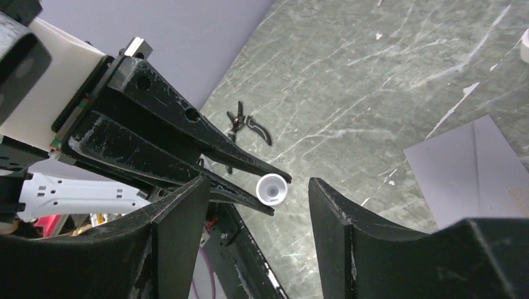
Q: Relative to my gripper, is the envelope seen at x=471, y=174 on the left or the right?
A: right
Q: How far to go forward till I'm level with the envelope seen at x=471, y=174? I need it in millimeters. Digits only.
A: 113
